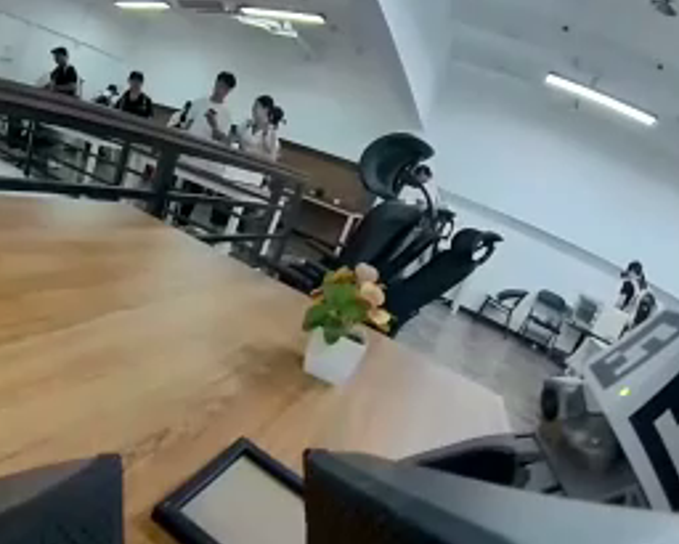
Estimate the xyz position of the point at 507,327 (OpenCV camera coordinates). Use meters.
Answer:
(2.252, 0.726, 5.452)

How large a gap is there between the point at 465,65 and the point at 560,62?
123.1 cm

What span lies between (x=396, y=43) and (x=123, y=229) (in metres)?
2.785

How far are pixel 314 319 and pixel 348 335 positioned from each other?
49 mm

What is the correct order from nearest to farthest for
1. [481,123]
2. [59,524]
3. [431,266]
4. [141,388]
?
1. [59,524]
2. [141,388]
3. [431,266]
4. [481,123]

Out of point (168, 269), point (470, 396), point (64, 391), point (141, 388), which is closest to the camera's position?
point (64, 391)

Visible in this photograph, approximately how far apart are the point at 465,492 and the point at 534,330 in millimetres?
5933

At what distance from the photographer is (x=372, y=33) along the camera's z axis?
270.2 cm

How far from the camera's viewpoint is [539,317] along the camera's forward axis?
533.9 centimetres

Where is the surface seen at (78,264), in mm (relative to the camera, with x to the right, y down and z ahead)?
(-368, -11, 487)

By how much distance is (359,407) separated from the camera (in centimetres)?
49.1

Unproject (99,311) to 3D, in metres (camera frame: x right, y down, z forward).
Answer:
(-0.272, 0.048, 0.402)

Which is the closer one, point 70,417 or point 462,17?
point 70,417

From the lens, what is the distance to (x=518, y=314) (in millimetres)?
5403

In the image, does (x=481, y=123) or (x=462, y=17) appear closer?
(x=462, y=17)

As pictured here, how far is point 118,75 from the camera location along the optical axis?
4685 millimetres

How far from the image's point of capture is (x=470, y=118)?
16.927 ft

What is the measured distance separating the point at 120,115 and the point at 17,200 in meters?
0.440

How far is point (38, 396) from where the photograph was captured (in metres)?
0.243

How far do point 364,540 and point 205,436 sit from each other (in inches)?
10.86

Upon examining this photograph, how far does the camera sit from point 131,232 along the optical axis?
73.7 centimetres

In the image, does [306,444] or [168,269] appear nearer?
[306,444]

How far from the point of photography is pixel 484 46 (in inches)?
180.23
